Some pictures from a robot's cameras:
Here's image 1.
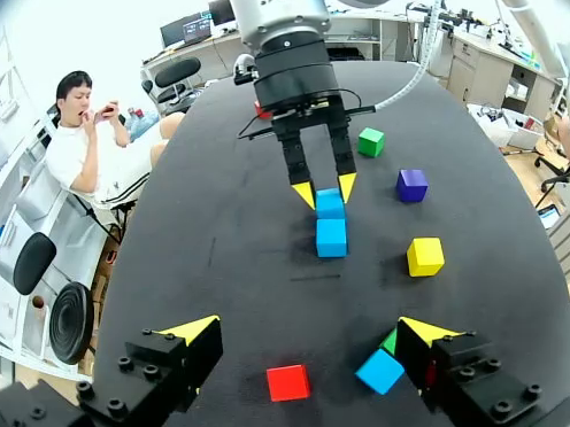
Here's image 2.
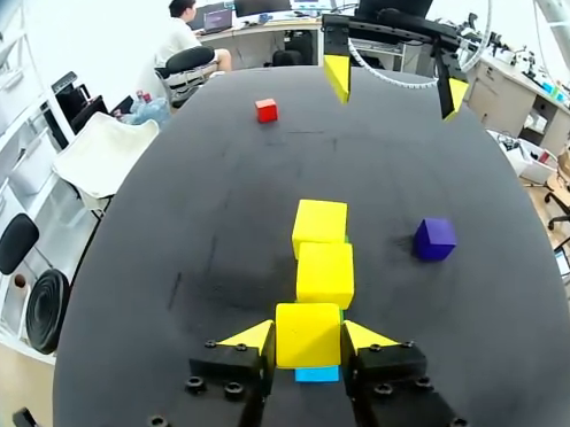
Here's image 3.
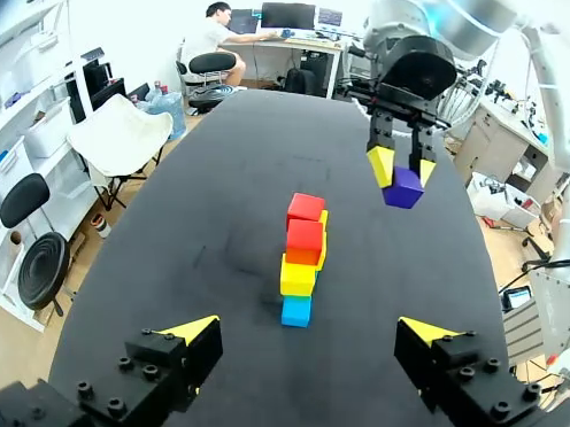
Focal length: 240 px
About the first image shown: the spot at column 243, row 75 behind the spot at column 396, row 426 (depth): 3.9 inches
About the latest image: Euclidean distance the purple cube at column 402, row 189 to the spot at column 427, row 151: 2.4 inches
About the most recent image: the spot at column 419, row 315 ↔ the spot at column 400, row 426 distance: 6.1 inches
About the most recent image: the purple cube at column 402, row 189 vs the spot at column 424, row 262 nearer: the purple cube at column 402, row 189
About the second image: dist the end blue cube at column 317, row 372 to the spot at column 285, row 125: 13.9 inches
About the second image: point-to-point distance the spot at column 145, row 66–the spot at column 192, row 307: 106.5 inches
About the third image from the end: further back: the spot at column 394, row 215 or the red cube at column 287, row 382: the spot at column 394, row 215
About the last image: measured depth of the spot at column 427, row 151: 8.8 inches
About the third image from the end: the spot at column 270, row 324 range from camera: 8.9 inches
